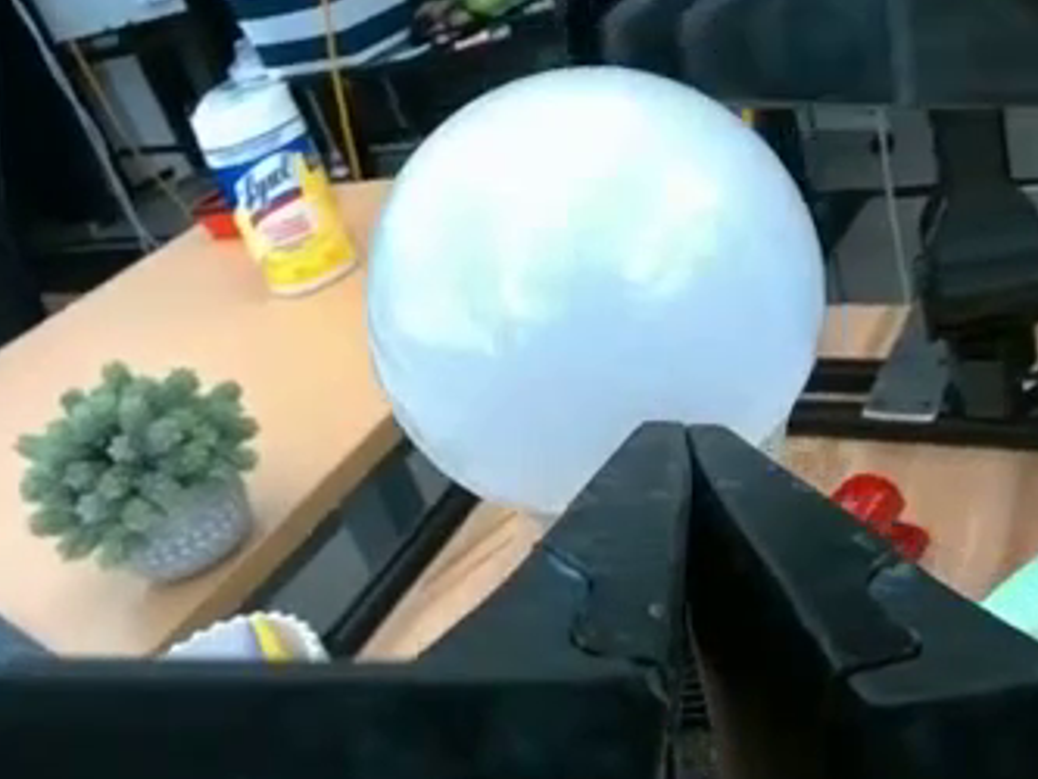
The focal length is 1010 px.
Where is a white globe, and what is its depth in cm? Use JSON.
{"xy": [590, 263], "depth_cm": 11.2}
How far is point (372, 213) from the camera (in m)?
1.273
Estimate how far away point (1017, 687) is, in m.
0.041
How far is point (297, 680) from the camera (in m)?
0.034
